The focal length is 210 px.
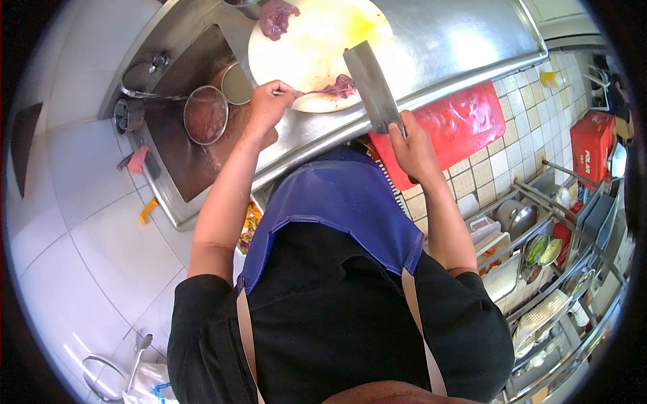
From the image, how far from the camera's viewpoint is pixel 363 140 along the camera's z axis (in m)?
0.873

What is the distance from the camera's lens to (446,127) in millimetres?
737

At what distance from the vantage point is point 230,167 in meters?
0.345

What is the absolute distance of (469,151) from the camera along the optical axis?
75.8 cm

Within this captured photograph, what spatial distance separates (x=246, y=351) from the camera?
0.135 meters

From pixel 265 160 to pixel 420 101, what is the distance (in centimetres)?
46.2

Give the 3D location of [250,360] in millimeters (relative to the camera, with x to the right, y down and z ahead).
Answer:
(-65, 148, 128)

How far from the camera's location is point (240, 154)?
35.2 cm

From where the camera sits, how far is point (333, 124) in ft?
1.849

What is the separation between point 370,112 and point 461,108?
1.952 feet

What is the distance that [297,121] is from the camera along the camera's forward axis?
1.929ft

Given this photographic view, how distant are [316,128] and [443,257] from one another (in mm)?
467

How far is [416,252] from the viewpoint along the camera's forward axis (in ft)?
0.697

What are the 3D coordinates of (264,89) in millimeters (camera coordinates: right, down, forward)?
(-117, -200, 361)

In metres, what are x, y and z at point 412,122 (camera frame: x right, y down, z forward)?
(0.161, -0.126, 0.340)
